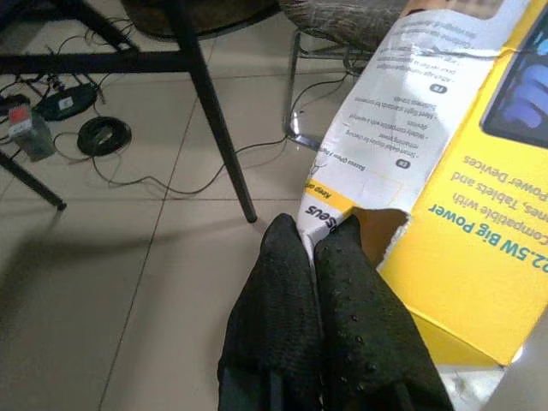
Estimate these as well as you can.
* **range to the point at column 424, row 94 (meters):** 0.11
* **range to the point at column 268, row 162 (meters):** 1.02
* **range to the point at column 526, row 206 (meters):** 0.09
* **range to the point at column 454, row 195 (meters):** 0.09
